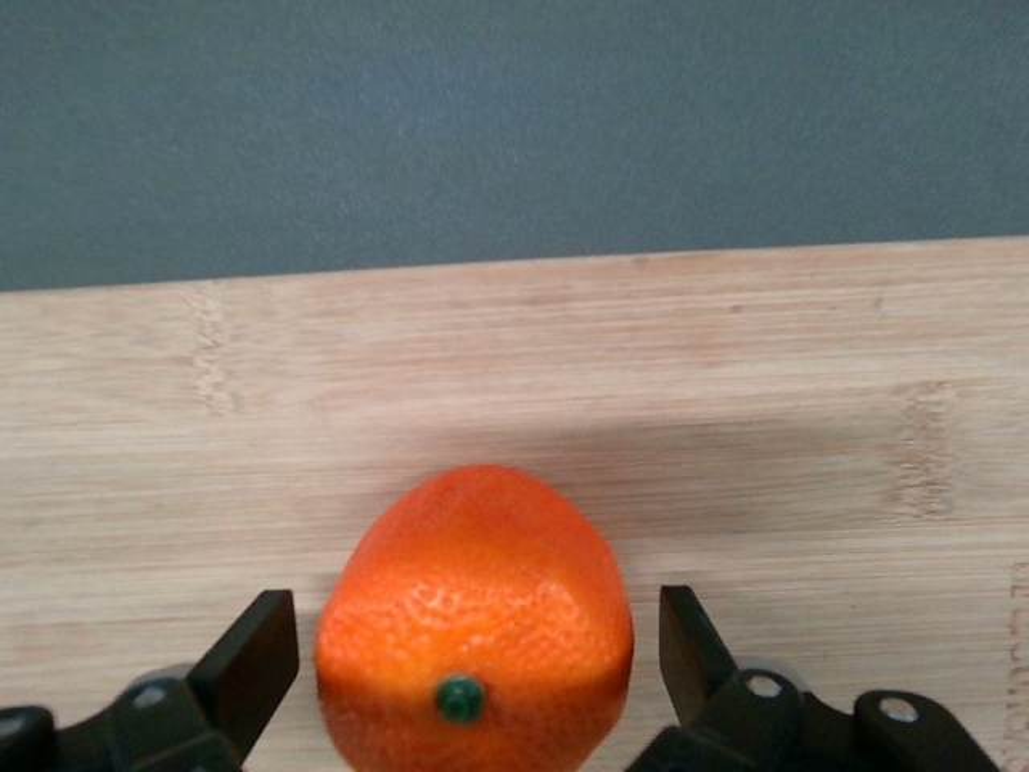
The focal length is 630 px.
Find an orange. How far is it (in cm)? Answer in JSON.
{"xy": [473, 644], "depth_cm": 11.1}
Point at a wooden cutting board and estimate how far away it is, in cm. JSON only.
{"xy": [788, 430], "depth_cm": 15.9}
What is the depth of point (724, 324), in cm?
15.6
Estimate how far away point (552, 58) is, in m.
0.16
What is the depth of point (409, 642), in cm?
11.1
